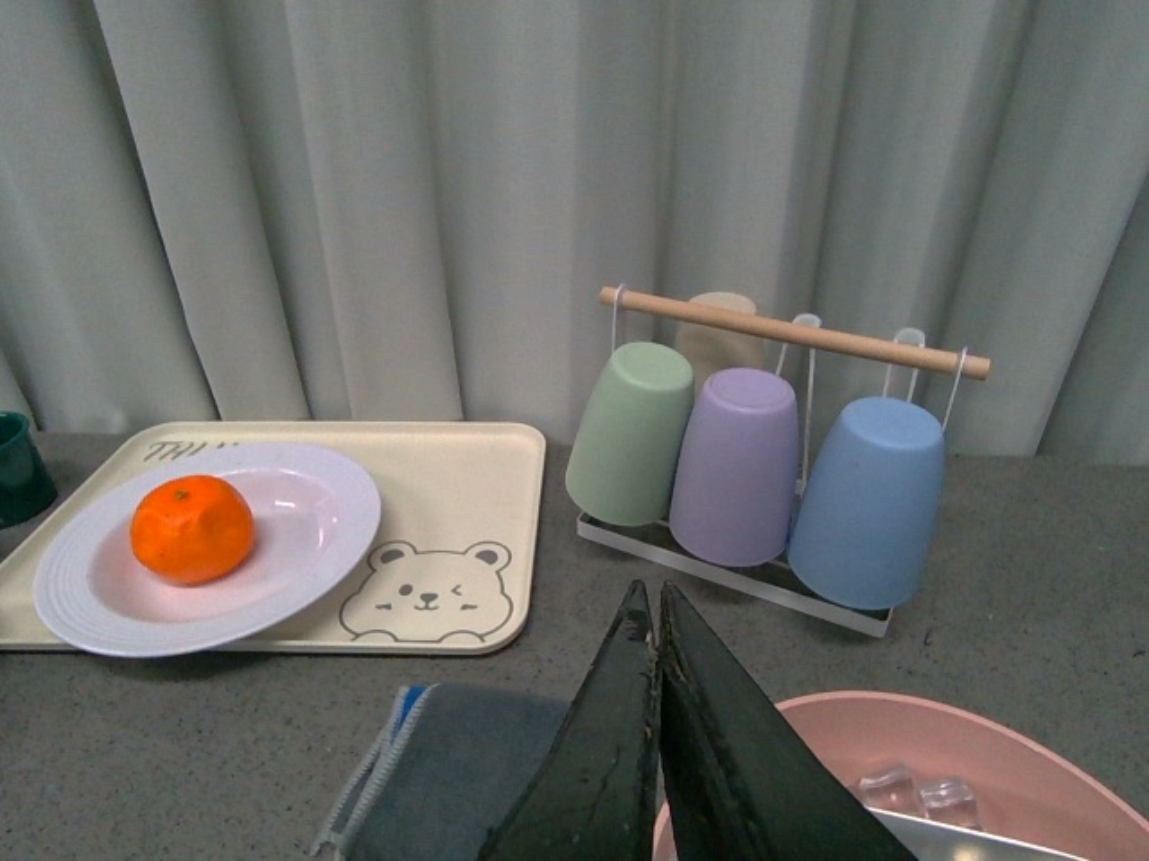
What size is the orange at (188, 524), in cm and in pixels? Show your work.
Actual size ≈ 7.3 cm
Edge pixels: (171, 481), (211, 580)
Size in pixels = sqrt((211 - 171)^2 + (580 - 481)^2) = 107 px
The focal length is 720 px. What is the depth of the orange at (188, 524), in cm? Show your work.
Distance = focal length * actual size / size in pixels = 720 * 7.3 / 107 = 49.1 cm
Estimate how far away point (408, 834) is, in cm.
33.6
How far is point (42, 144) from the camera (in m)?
0.527
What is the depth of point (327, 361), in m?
0.652
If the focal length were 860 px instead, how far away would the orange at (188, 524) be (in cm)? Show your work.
Distance = focal length * actual size / size in pixels = 860 * 7.3 / 107 = 58.7 cm
